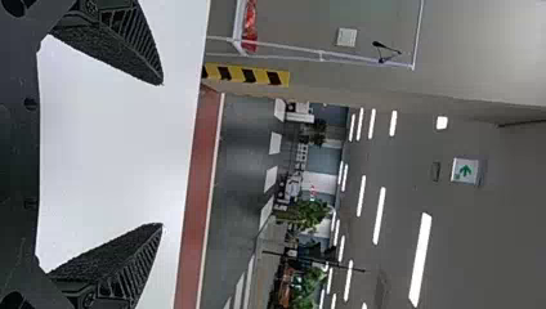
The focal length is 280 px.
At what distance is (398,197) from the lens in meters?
5.106

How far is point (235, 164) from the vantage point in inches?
156.95

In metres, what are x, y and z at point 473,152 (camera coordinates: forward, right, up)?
(2.906, 2.104, 0.008)

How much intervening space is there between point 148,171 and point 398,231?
521.7 centimetres

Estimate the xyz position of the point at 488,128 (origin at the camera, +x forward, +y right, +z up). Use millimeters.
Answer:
(2693, 2102, 246)

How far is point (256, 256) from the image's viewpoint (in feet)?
21.418

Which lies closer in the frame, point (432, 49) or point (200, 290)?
point (432, 49)

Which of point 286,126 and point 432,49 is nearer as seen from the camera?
point 432,49

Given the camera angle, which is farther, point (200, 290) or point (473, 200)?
point (200, 290)

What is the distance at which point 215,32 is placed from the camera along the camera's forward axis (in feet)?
6.716

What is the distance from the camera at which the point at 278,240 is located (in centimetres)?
821.7

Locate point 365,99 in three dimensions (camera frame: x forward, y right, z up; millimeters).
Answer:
(2274, 750, 438)

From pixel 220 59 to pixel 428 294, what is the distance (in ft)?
11.849

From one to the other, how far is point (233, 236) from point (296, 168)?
349.99 inches

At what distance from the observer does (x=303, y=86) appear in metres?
2.061

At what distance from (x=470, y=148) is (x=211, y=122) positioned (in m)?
2.764

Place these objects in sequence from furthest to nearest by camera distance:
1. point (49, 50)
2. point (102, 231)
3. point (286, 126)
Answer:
1. point (286, 126)
2. point (102, 231)
3. point (49, 50)

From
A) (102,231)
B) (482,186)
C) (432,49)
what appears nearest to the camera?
(102,231)

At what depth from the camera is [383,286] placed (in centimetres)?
520.8

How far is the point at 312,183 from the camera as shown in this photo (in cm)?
1290.6

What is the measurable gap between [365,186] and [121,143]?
819.5 centimetres

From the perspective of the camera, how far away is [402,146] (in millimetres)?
5289

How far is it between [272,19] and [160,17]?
1.795 metres
